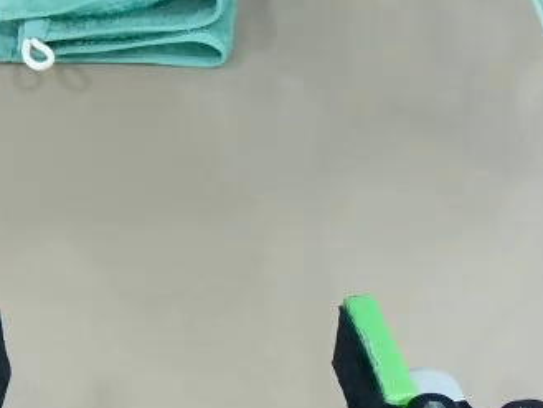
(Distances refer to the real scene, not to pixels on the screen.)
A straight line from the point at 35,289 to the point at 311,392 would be 17 cm long.
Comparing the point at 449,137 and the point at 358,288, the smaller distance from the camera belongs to the point at 358,288.
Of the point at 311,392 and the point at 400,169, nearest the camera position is the point at 311,392.
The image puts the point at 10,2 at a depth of 39 cm.
